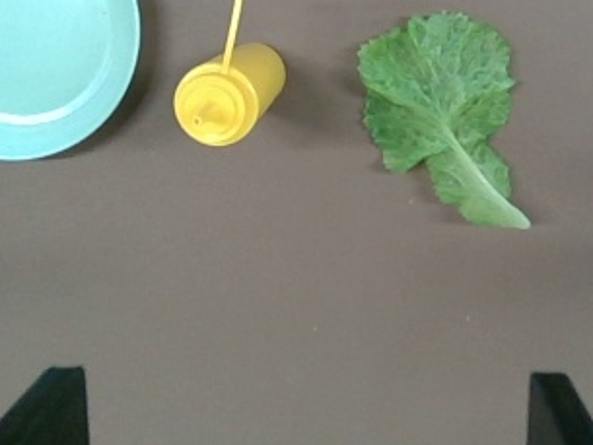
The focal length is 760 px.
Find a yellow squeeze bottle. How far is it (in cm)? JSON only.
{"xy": [224, 94], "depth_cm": 41.0}
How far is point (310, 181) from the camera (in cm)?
57.5
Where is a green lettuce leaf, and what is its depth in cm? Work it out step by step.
Location: (434, 74)
Endpoints: (429, 16), (450, 203)
Span in pixels = sqrt((450 - 429)**2 + (203 - 16)**2) = 188 px
Physical span ~ 13.8 cm
Distance = focal length * physical span / span in pixels = 760 * 13.8 / 188 = 55.8 cm
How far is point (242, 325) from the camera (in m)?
0.597
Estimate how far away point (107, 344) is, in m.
0.601
